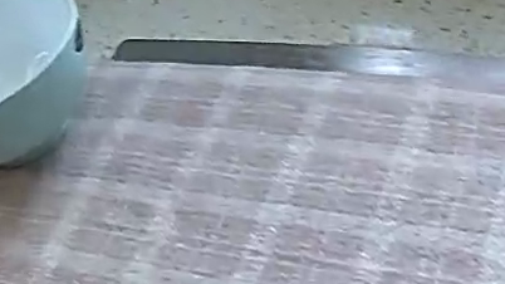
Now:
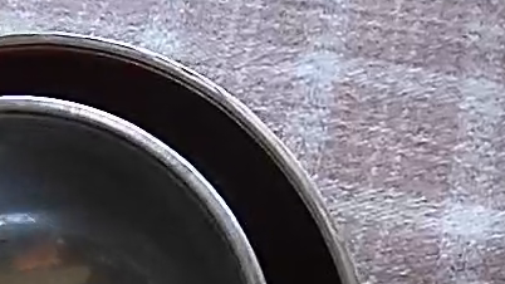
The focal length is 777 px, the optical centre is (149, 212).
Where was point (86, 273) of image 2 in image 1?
out of view
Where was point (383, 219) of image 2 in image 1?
out of view
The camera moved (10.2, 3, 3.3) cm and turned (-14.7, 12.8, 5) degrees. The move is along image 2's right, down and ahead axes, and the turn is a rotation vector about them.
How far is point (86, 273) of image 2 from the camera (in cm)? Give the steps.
Same point in image 1: out of view, so can't triangulate
Estimated depth ≈ 16.6 cm
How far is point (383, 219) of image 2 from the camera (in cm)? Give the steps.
Same point in image 1: out of view, so can't triangulate
Estimated depth ≈ 20.3 cm
